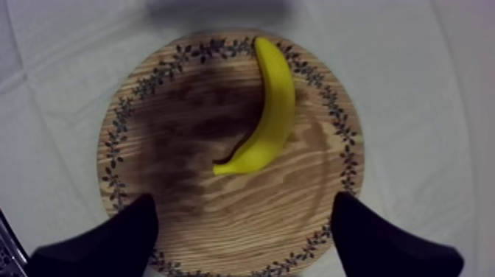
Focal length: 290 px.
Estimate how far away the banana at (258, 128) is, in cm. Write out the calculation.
True size ~ 12.6 cm
Edges: (244, 173), (283, 54)
Size in pixels = sqrt((283 - 244)**2 + (173 - 54)**2) = 125 px
Depth = focal length * true size / size in pixels = 290 * 12.6 / 125 = 29.2 cm
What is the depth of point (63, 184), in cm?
27.7
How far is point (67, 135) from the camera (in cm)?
27.2
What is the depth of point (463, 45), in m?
0.356
